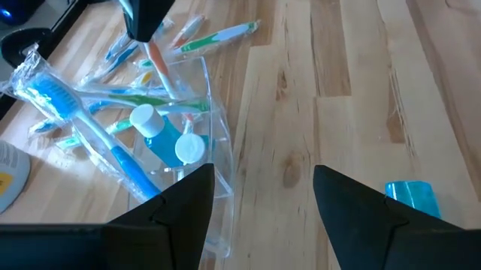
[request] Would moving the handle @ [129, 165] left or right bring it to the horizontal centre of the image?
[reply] right
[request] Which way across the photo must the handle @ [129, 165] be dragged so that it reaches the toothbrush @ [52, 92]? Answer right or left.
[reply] left
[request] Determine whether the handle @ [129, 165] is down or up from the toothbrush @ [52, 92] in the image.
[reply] down
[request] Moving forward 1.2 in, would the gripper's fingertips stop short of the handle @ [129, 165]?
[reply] yes
